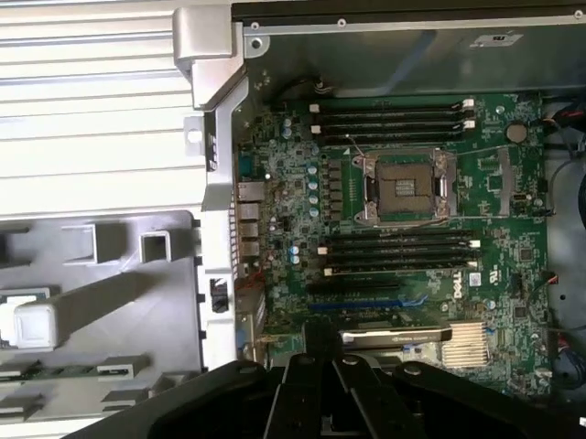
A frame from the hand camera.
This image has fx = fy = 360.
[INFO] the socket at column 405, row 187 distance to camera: 14.1 inches
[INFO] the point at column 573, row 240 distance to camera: 14.7 inches
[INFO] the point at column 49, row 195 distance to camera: 14.8 inches
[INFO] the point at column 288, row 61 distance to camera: 10.2 inches
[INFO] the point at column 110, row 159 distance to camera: 14.8 inches
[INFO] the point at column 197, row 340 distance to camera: 14.7 inches
